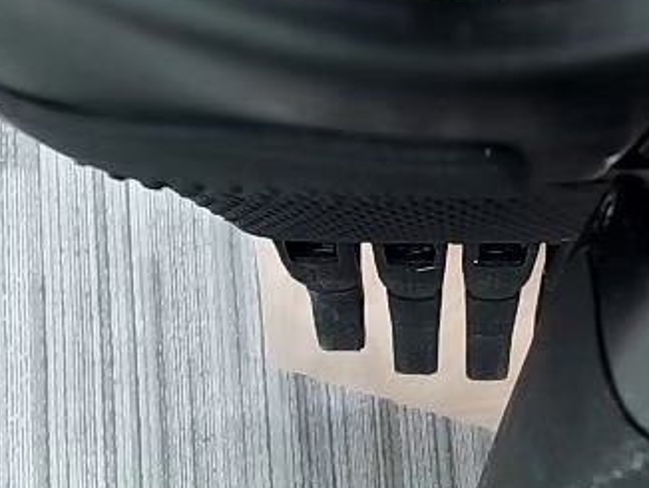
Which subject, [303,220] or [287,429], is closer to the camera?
[303,220]

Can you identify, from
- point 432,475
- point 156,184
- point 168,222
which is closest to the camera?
point 156,184

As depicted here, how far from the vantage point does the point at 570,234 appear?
3.27 inches

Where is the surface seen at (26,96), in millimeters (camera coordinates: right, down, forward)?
(-24, -12, 61)

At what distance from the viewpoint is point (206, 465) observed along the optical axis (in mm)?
632

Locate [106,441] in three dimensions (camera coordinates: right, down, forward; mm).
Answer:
(-214, 199, 643)

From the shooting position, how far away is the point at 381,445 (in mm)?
634

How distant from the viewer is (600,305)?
1.98 inches

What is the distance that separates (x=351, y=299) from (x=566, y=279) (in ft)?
0.379

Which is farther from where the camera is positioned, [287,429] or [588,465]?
[287,429]

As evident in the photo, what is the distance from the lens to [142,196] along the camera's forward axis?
0.724 meters

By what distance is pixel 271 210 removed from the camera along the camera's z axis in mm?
90

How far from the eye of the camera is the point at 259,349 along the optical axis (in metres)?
0.669

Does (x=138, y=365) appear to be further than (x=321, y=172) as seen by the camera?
Yes

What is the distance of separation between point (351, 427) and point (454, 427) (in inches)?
4.51

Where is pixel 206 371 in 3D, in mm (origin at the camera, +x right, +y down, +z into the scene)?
(-122, 135, 663)

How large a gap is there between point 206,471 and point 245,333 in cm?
14.7

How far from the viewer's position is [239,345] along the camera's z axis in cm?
67.1

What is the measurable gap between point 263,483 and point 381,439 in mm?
128

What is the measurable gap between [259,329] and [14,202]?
27.6 centimetres

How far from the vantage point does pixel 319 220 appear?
0.092 m

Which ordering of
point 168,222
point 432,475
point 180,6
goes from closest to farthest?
point 180,6 → point 432,475 → point 168,222
